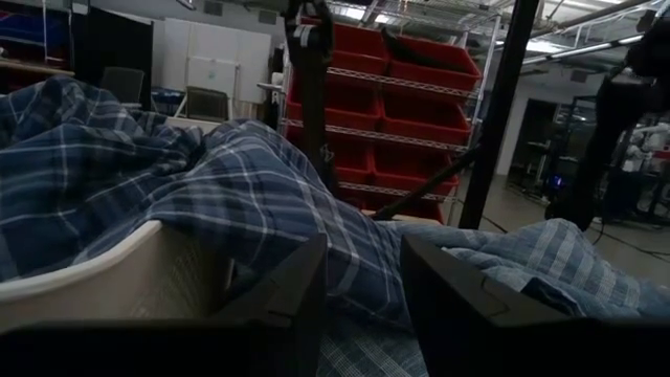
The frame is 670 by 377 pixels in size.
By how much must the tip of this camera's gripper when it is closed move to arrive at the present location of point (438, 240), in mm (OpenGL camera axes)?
(101, -34, -265)

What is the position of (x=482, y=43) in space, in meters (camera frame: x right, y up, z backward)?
(1.298, 1.333, -3.020)

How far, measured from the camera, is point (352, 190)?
6.715 ft

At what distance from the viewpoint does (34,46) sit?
2900mm

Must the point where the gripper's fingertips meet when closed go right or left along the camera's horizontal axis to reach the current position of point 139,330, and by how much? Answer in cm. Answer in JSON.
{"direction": "left", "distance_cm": 3.0}

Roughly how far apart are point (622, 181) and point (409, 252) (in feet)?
18.872

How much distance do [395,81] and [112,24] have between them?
9.417 feet

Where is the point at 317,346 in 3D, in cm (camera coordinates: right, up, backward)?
(-0.5, -3.8, -8.3)

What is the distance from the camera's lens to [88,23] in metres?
2.922

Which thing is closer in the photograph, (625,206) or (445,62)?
(445,62)

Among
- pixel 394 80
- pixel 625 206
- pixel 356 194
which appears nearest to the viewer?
pixel 394 80

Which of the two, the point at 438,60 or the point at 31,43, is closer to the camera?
the point at 438,60

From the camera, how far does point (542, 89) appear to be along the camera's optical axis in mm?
4611

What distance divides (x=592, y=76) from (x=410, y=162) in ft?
13.358

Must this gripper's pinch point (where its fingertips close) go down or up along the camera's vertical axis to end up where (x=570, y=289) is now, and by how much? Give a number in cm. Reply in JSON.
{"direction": "down", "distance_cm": 6.0}

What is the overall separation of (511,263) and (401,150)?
5.987ft

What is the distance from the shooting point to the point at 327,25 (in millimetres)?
591

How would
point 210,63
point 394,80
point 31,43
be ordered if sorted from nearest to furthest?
1. point 394,80
2. point 31,43
3. point 210,63

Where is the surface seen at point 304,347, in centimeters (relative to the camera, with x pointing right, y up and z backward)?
(-0.6, -3.0, -6.5)

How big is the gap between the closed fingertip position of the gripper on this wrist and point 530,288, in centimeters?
17.1

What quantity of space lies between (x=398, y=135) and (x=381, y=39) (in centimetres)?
53.9

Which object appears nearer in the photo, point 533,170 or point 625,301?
point 625,301

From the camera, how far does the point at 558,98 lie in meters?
4.621

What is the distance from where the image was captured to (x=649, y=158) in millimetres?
4311

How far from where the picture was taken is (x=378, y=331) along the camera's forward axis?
0.190 metres

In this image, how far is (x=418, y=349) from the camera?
18.2 centimetres

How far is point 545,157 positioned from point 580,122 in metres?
0.613
